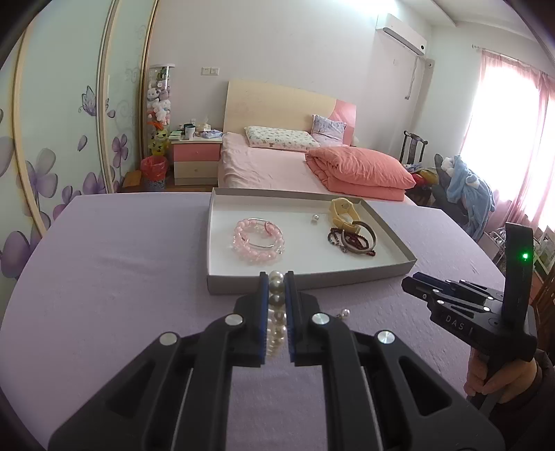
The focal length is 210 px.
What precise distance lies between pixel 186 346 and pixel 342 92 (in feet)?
8.638

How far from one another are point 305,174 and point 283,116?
3.151ft

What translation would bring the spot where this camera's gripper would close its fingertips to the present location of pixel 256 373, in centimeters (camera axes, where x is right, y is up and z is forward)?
(-1.9, -10.5, 3.6)

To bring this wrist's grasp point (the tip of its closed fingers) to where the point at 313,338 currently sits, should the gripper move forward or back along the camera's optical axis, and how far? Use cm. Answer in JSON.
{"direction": "back", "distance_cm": 6.3}

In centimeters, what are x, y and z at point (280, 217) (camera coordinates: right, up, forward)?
(0.7, 1.7, 38.7)

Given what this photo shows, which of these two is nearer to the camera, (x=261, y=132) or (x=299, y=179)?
(x=299, y=179)

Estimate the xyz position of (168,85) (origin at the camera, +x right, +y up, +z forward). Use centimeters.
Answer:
(-98.5, 128.2, 144.6)

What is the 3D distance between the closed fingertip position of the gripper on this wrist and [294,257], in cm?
18.0

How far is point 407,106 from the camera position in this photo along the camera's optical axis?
2.275 meters

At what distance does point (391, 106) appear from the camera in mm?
2239

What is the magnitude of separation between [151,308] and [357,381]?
0.750 feet

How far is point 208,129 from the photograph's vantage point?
5.850 ft

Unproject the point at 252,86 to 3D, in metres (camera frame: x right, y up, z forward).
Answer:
(-0.233, 1.356, 1.739)

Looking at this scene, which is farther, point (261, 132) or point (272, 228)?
point (261, 132)

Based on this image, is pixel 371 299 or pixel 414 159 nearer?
pixel 371 299

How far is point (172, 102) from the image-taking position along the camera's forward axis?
1643 mm

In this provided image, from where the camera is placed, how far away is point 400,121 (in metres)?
2.404

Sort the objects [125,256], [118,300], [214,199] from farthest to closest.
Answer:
[214,199]
[125,256]
[118,300]

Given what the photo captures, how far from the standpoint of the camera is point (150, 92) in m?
1.359

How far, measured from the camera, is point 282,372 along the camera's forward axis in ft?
0.564

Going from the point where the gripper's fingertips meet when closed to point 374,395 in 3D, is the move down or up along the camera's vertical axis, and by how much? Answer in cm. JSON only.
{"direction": "down", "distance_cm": 1.9}

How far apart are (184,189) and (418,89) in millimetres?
3386

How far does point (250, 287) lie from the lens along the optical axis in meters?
0.233

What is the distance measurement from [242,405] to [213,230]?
24.9 centimetres

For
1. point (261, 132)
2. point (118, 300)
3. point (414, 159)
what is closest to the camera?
point (118, 300)

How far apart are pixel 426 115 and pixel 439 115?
0.774 feet

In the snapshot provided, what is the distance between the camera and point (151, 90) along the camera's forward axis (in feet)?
4.426
